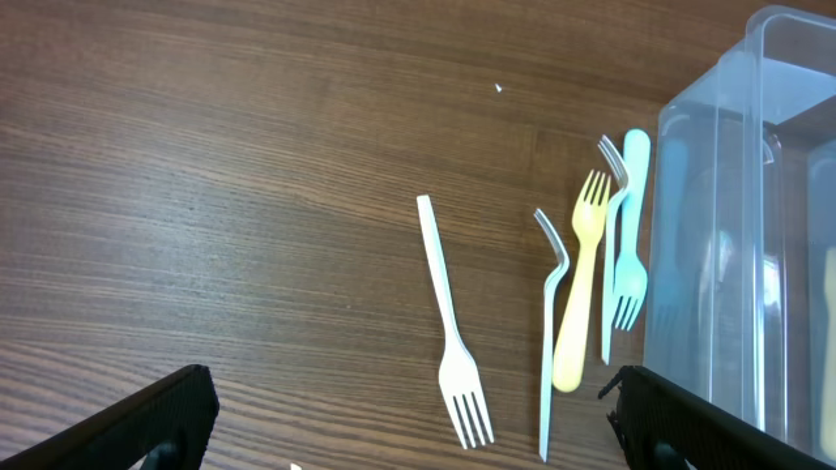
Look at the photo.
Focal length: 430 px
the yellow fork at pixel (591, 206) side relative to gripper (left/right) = Right
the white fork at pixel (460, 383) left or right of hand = Right
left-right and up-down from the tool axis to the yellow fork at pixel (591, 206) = Right: 12.9 centimetres / down: 4.7 centimetres
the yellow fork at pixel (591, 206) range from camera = 31.6 centimetres
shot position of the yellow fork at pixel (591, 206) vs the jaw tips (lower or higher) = Higher
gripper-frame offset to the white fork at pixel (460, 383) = Right: 2.8 centimetres / down: 13.7 centimetres / forward: 13.6 centimetres
